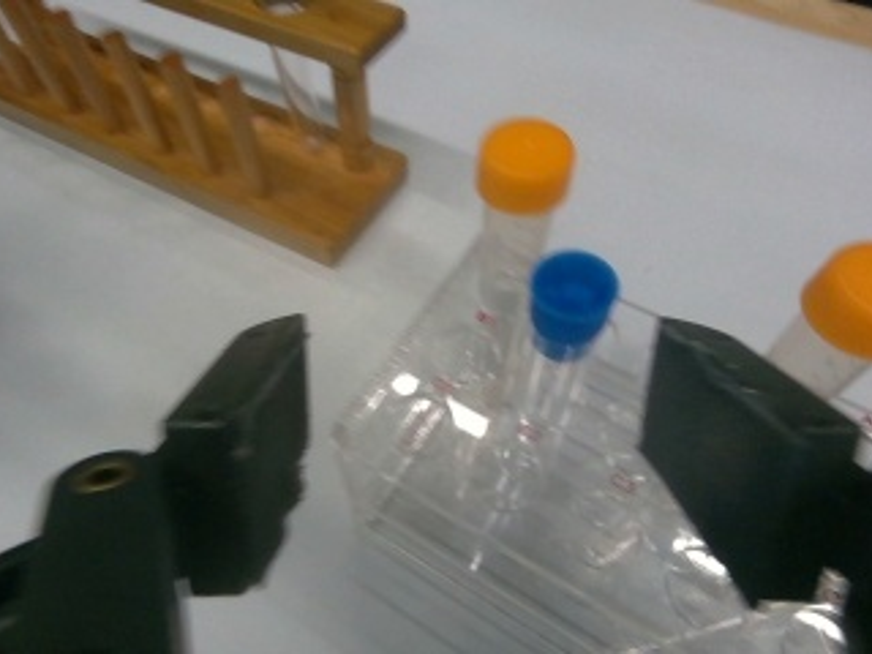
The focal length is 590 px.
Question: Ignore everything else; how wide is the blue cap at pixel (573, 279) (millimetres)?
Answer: about 14 millimeters

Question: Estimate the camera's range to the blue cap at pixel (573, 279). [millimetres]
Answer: about 112 millimeters

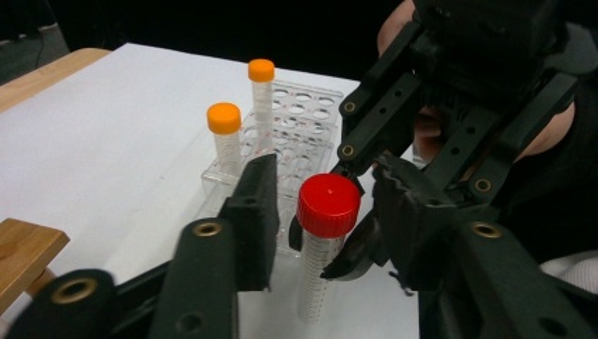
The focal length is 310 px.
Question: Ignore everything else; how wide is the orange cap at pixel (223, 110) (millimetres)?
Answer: about 20 millimeters

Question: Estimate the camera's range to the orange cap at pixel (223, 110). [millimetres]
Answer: about 193 millimeters

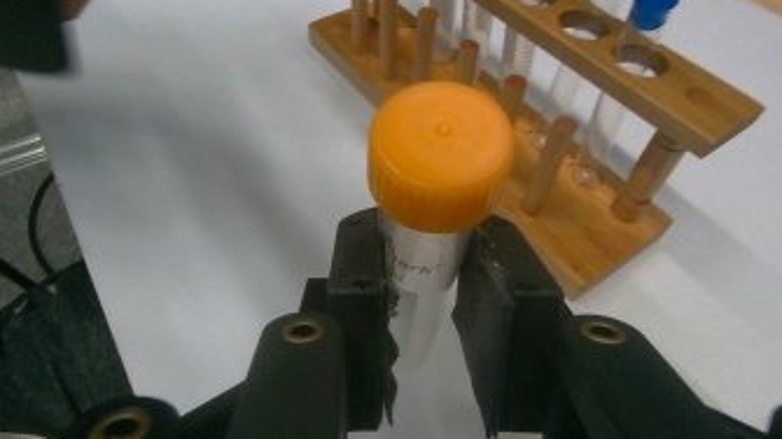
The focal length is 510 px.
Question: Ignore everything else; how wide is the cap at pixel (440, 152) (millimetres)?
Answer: about 16 millimeters

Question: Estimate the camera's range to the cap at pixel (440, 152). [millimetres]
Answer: about 56 millimeters

